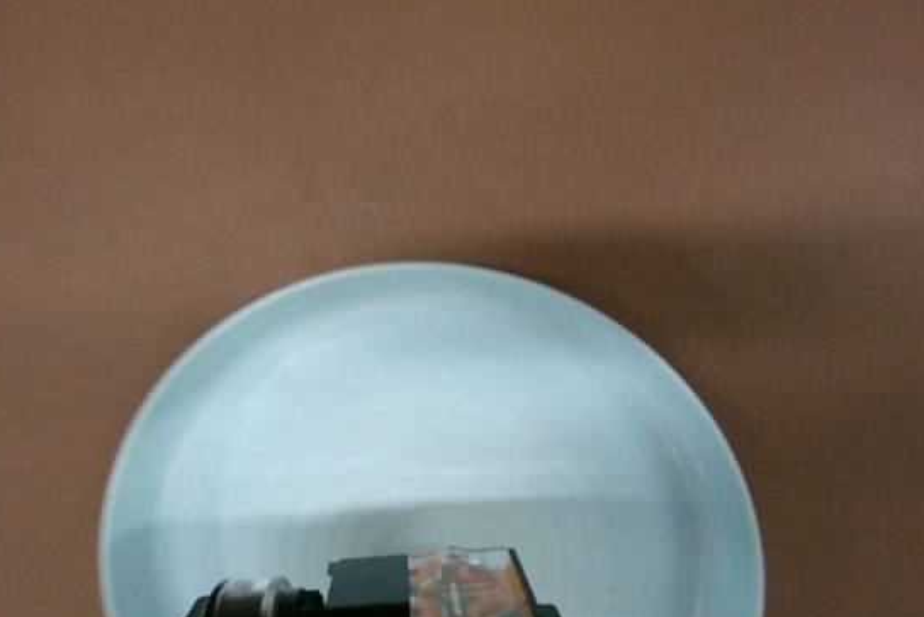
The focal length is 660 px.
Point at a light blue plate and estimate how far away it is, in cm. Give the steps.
Location: (416, 405)
Endpoints: (122, 445), (752, 514)
Size in pixels = √((752 − 122)² + (514 − 445)²) = 634 px
Real size ≈ 16.9 cm
Depth = focal length × real size / size in pixels = 660 × 16.9 / 634 = 17.6 cm
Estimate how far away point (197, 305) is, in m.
0.191
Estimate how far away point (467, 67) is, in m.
0.172
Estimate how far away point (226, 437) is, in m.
0.192
